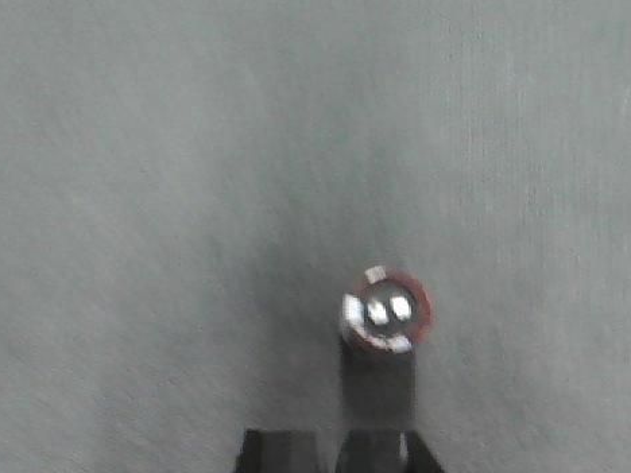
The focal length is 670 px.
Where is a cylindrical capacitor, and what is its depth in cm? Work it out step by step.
Position in the image: (387, 305)
Edge pixels: (350, 287), (417, 340)
Size in pixels = √((417 − 350)² + (340 − 287)²) = 85 px
Real size ≈ 3.0 cm
Depth = focal length × real size / size in pixels = 670 × 3.0 / 85 = 23.6 cm
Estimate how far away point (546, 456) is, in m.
0.261
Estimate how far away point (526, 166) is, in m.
0.288
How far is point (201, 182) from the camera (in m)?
0.283
